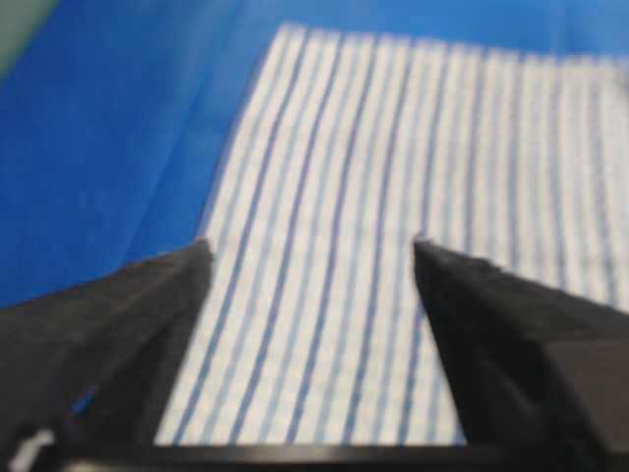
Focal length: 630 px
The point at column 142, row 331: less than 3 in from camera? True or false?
false
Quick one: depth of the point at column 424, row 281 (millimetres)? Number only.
153
